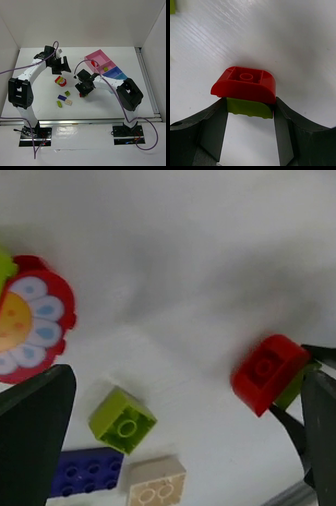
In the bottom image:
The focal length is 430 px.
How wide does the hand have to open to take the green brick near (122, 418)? 0.038 m
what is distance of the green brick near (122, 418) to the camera 0.284 m
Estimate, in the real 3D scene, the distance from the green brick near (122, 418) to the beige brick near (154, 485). 0.072 m
